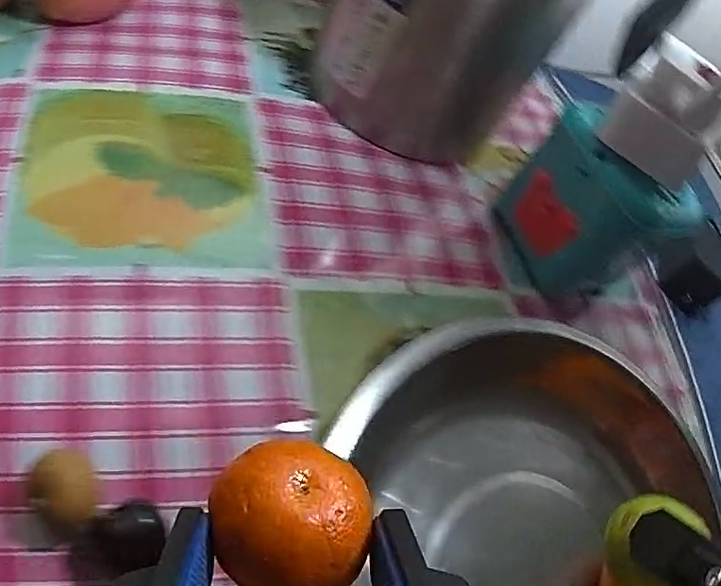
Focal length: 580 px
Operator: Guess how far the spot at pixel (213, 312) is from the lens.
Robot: about 0.232 m
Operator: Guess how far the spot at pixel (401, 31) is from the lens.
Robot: about 0.275 m
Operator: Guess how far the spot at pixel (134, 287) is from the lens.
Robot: about 0.225 m
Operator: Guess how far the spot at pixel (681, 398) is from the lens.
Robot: about 0.327 m
